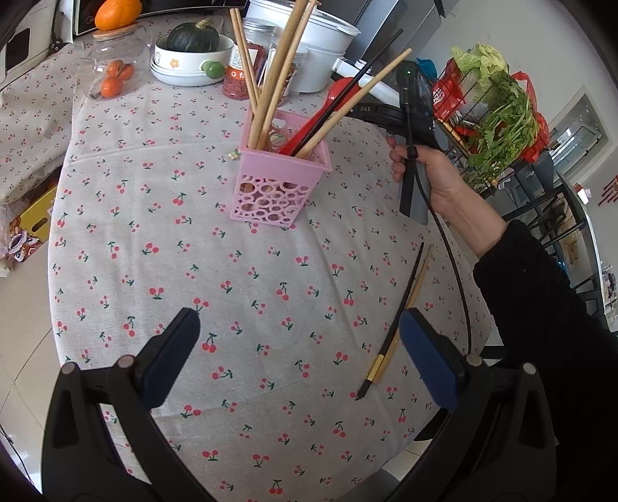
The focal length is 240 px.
The depth at the spot at (264, 387) is 17.9 cm.
Of the two, the spot at (427, 60) and the spot at (467, 293), the one nearest the camera is the spot at (467, 293).
Comparing the spot at (315, 93) with the spot at (201, 380), the nearer to the camera is the spot at (201, 380).
Going straight from the spot at (126, 153) to the spot at (427, 60) covers 277.2 cm.
